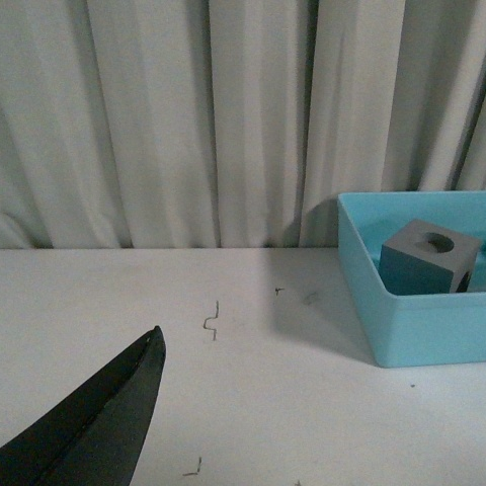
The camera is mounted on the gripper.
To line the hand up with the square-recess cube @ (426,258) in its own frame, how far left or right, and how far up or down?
To line the gripper up with the square-recess cube @ (426,258) in its own frame, it should move 15.2 cm right and 16.5 cm down.
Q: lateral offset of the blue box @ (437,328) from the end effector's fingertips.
To line the gripper up with the blue box @ (437,328), it needs to move 14.3 cm right.
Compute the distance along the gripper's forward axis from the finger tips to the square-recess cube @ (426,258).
For the fingertips to be even with the square-recess cube @ (426,258), the arm must advance 30.7 cm.
